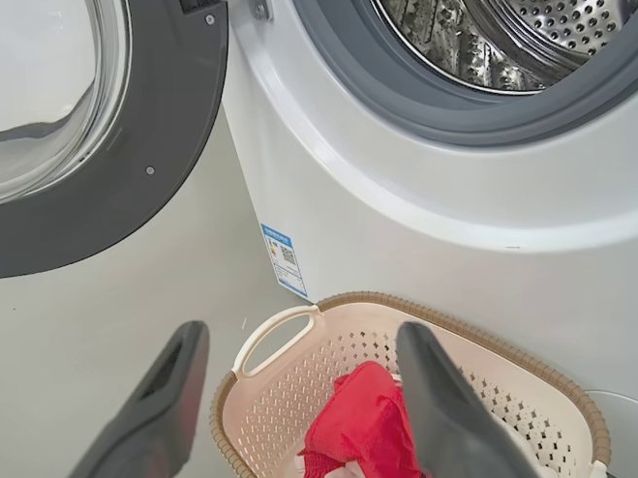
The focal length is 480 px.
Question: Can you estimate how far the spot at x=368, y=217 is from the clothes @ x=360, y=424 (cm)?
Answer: It comes to 20.4 centimetres.

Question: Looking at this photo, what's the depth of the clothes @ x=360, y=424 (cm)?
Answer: Its depth is about 39.2 centimetres.

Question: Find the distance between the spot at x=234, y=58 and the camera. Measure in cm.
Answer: About 52.2 centimetres.

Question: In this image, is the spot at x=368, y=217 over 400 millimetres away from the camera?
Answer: yep

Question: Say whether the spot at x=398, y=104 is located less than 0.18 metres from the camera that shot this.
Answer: nope

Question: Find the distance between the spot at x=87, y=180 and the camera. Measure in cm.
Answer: The camera is 46.3 centimetres from the spot at x=87, y=180.

